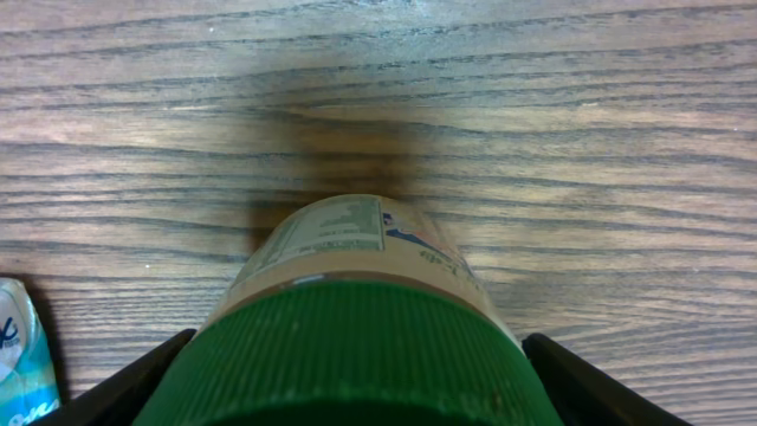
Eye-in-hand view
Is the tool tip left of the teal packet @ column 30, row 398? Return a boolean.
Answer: False
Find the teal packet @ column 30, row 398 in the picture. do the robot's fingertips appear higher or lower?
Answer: Higher
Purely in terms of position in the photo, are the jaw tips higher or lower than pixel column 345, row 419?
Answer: Higher
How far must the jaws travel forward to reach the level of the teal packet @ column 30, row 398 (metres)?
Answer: 0.009
